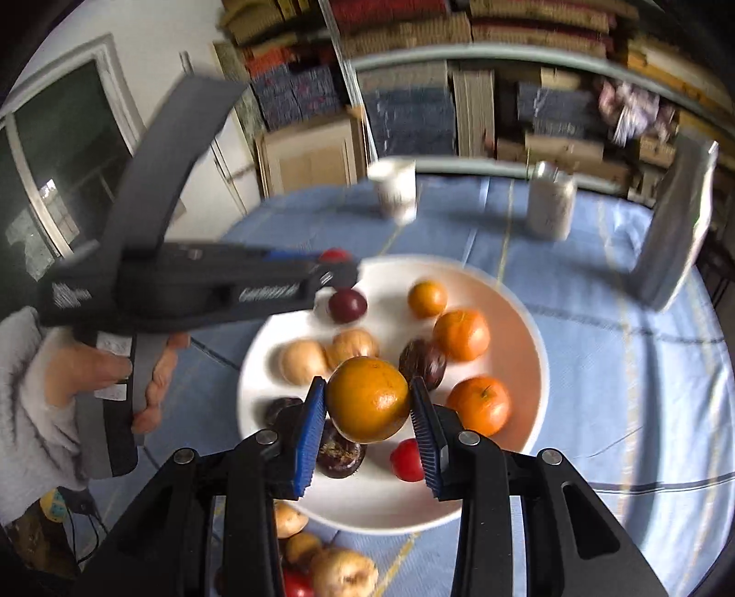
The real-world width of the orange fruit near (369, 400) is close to 3.4 centimetres.
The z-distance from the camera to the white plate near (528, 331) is 20.1 centimetres.
